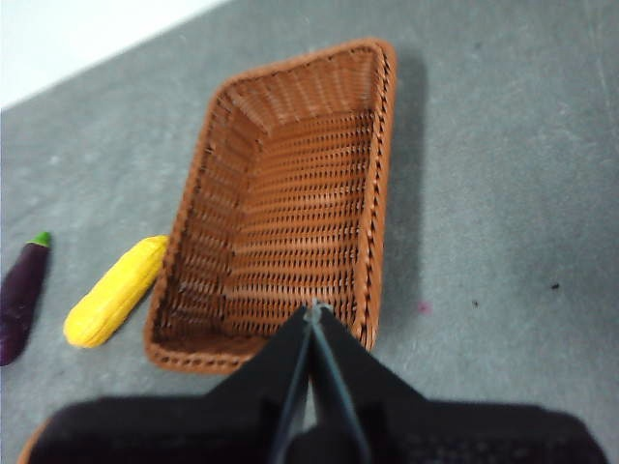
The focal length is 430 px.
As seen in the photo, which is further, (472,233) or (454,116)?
(454,116)

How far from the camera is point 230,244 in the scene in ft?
1.344

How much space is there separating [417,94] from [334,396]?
383 millimetres

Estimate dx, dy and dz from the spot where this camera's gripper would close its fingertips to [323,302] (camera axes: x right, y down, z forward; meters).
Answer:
(0.005, 0.032, 0.216)

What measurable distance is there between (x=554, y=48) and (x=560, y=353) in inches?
10.37

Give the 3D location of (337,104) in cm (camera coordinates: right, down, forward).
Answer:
(1.9, -12.1, 42.0)

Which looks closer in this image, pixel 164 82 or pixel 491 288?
pixel 491 288

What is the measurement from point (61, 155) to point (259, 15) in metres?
0.352

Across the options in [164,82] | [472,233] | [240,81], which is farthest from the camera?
[164,82]

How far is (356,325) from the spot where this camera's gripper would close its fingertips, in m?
0.152

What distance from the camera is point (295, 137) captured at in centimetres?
44.0

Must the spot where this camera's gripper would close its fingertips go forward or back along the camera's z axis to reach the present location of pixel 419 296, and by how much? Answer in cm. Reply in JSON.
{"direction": "forward", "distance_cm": 20.2}

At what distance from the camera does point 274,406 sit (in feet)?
0.224

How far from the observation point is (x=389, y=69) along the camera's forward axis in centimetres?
36.2

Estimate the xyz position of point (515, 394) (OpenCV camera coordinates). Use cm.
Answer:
(12.7, 10.6, 28.3)

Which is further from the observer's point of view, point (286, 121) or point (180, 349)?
point (286, 121)

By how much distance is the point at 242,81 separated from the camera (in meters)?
0.421

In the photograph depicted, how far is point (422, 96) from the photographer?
1.375 ft

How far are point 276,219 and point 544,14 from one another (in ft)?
1.021

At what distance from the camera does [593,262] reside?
0.977 feet

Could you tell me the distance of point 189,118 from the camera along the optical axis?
555mm

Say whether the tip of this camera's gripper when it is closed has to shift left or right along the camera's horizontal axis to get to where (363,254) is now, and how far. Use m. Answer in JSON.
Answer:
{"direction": "right", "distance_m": 0.031}

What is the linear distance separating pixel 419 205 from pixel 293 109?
0.162m

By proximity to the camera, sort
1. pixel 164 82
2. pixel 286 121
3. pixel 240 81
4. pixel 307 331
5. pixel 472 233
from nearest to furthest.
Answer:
pixel 307 331 → pixel 472 233 → pixel 240 81 → pixel 286 121 → pixel 164 82

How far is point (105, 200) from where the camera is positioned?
550 mm

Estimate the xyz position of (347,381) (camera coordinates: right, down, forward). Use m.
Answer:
(0.006, 0.029, 0.085)

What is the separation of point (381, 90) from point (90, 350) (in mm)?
384
